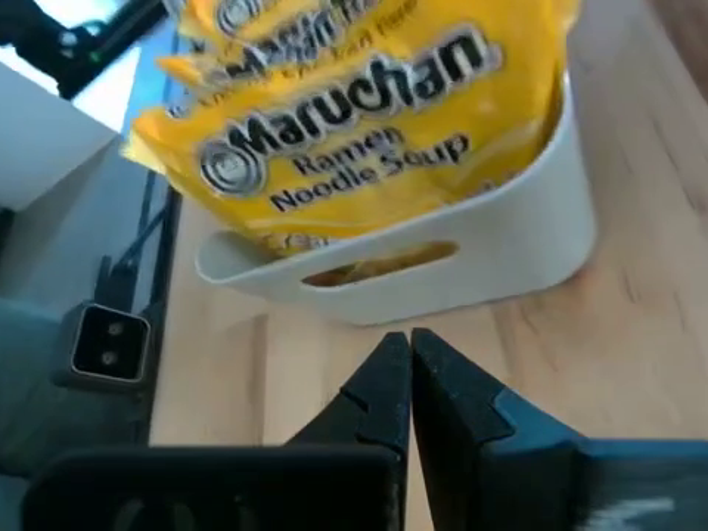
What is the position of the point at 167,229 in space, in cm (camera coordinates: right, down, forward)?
(-14.2, -2.8, 36.5)

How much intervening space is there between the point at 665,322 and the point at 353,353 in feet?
0.416

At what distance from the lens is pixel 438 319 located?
0.206 m

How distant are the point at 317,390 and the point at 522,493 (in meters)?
0.190

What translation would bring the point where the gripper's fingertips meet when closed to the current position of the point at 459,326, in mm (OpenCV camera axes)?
(31, 7, 90)

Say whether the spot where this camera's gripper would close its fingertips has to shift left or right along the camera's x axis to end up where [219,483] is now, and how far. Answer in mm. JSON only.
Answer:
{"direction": "left", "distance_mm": 23}

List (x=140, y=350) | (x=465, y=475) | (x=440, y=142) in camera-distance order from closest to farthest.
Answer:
1. (x=465, y=475)
2. (x=440, y=142)
3. (x=140, y=350)

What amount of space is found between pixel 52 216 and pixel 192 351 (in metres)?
2.822

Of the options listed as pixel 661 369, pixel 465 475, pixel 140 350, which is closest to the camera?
pixel 465 475

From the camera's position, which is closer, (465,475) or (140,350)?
(465,475)

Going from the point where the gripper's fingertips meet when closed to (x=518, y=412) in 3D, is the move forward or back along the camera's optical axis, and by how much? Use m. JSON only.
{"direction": "back", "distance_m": 0.043}

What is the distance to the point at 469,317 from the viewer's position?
0.198 metres

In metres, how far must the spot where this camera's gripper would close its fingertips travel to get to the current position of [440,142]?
0.058

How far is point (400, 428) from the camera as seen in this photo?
63 millimetres

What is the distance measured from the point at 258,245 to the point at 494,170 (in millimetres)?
90

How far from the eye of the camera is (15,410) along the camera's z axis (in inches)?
19.75

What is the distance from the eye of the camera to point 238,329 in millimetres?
279

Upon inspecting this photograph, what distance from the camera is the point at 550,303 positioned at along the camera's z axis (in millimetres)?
181

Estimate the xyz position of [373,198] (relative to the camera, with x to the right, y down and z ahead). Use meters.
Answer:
(0.006, -0.021, 0.149)

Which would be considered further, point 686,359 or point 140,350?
point 140,350

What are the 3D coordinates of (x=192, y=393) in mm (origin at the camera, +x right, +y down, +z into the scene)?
(-94, 74, 280)

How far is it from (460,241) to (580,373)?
68 mm

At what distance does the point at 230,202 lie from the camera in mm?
163

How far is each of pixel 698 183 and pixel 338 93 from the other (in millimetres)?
133

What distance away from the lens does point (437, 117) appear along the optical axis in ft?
0.412

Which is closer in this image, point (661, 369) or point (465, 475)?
point (465, 475)

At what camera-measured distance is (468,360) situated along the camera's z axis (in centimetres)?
8.5
